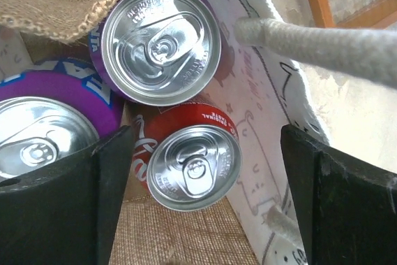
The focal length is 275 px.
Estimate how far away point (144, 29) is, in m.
0.117
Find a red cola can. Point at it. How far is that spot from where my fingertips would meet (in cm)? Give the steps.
Where the fingertips would meet: pixel (206, 130), depth ≈ 15.0 cm
Red cola can: pixel (191, 171), depth ≈ 14.8 cm
Ahead = object depth - fingertip depth = 14.8 - 15.0 = -0.2 cm
Right of the fingertips ≈ -0.8 cm
Down from the fingertips ≈ 2.2 cm
Distance = √(ahead² + right² + down²) = √((-0.2)² + (-0.8)² + 2.2²) = 2.3 cm
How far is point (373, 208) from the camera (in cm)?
6.6
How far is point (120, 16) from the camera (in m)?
0.112
